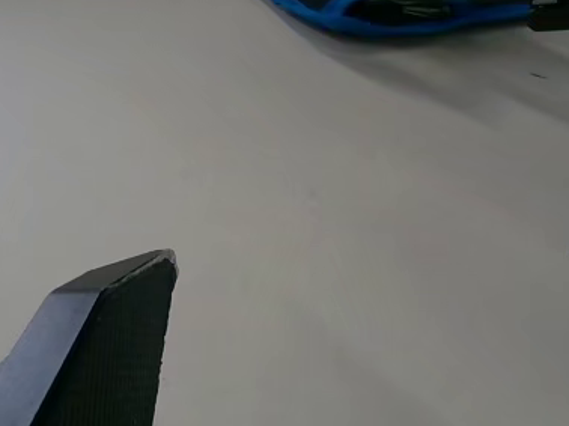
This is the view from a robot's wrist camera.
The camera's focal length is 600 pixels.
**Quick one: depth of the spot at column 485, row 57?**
Around 27.6 cm

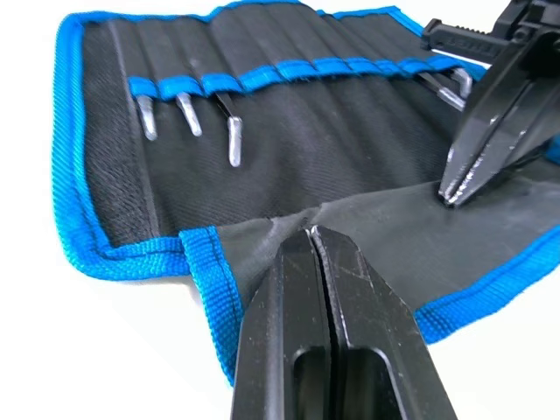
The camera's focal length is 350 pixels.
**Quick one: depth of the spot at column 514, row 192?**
Around 13.3 cm

